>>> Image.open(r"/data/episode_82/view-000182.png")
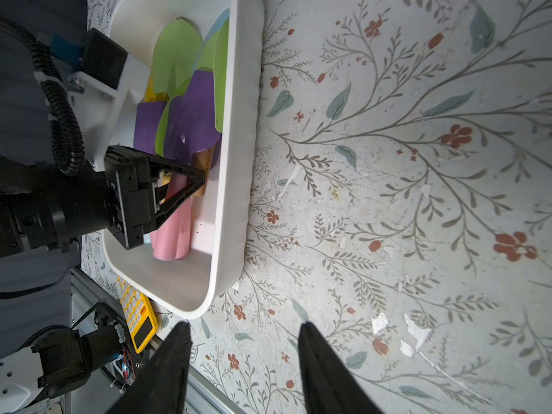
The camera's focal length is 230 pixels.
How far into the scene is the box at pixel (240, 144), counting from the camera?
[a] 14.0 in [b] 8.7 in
b
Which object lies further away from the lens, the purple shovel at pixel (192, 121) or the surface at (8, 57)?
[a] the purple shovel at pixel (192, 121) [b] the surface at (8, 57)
b
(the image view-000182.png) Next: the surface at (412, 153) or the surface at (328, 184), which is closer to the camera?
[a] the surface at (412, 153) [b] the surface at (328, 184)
a
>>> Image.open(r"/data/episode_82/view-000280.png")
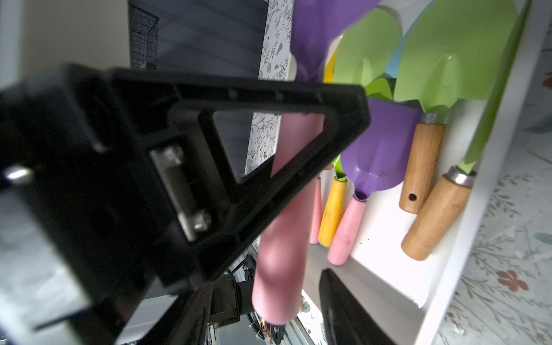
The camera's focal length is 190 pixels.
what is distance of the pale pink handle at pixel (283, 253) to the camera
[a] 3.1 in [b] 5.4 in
a
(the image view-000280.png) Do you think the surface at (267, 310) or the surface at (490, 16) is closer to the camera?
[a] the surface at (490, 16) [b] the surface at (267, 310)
b
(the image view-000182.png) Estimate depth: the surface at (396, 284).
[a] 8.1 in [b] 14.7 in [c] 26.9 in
a
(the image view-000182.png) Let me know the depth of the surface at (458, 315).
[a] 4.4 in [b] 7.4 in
b
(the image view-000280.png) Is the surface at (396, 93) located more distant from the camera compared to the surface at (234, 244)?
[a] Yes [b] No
a
